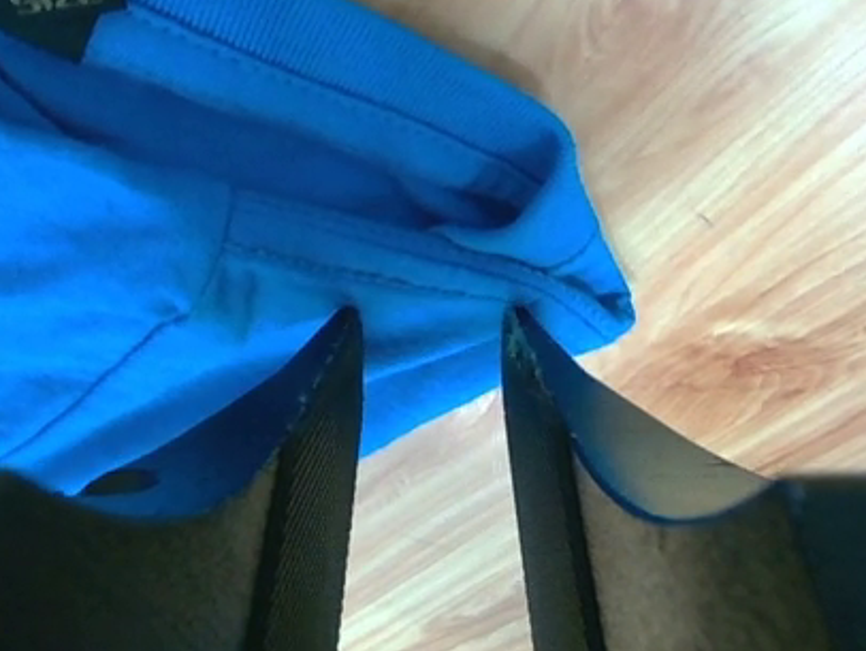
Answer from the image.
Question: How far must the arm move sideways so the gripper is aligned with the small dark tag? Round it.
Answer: left by 2in

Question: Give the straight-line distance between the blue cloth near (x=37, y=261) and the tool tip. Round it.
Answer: ~3in

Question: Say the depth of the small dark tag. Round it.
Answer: ~4in

